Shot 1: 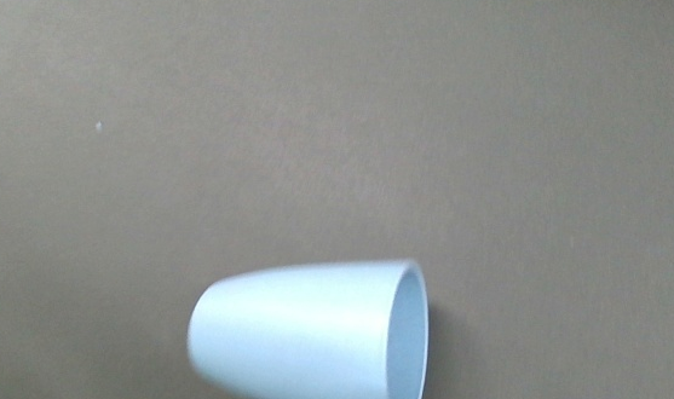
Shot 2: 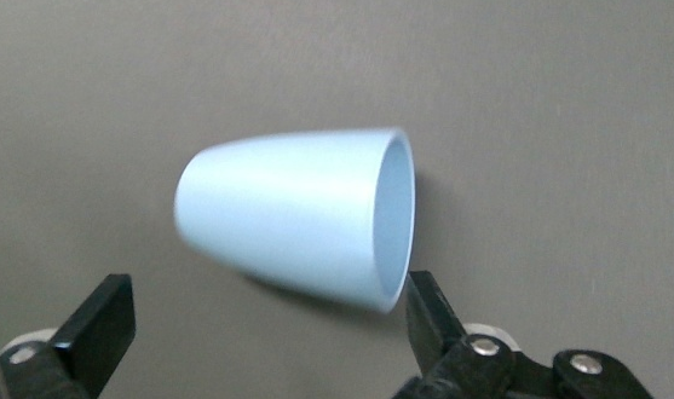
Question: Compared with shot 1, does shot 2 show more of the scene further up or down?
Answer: down

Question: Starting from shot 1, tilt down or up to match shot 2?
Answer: down

